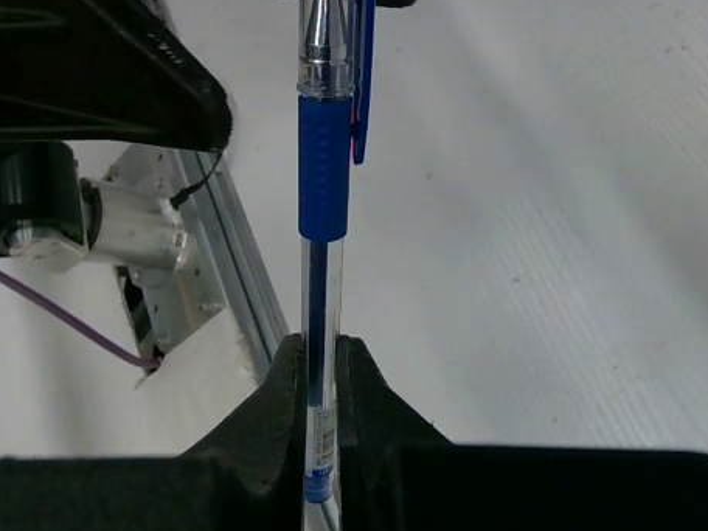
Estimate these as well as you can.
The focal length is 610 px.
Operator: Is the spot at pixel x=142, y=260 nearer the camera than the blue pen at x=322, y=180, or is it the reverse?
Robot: The blue pen at x=322, y=180, it seems.
